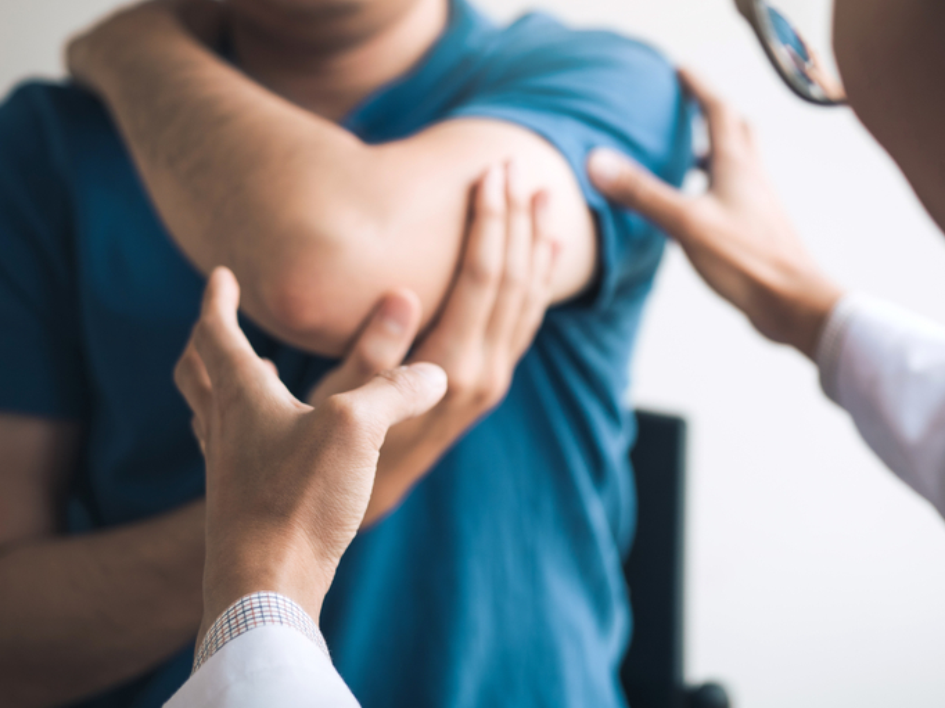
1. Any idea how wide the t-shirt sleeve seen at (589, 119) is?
17.0 cm
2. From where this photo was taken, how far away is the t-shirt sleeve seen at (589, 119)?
63.8 cm
